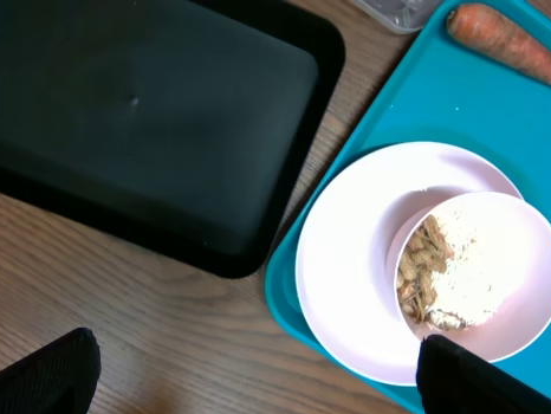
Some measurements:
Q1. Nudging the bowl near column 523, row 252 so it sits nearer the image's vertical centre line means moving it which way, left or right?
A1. left

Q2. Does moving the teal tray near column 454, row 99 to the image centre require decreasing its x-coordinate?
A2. yes

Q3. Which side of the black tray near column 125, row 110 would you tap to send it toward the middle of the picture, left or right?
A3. left

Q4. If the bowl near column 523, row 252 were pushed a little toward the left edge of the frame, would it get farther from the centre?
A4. no

